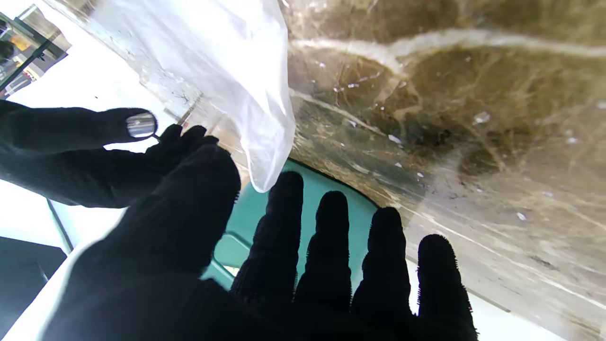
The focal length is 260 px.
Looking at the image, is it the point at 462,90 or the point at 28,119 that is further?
the point at 28,119

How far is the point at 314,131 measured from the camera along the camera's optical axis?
0.177m

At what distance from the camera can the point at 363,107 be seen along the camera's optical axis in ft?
0.381

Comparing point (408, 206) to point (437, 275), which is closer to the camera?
point (437, 275)

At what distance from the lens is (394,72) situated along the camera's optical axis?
0.087 m

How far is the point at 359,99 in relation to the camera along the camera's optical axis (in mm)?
112

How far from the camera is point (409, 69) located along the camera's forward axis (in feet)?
0.271

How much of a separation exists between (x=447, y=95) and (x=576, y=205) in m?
0.067

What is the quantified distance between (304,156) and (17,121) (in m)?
0.195

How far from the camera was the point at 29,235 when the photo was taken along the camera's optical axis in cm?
248.6

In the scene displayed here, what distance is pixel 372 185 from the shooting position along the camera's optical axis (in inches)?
8.25

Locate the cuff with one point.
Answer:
(227,71)

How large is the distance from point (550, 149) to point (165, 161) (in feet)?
0.764

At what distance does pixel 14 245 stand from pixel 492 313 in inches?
153.00

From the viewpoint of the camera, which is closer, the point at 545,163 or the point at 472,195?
the point at 545,163

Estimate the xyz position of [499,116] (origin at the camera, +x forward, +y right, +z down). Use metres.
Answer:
(0.079, 0.059, -0.018)

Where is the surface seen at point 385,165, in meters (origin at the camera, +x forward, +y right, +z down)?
(0.160, 0.049, -0.006)

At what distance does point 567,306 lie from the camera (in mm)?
209
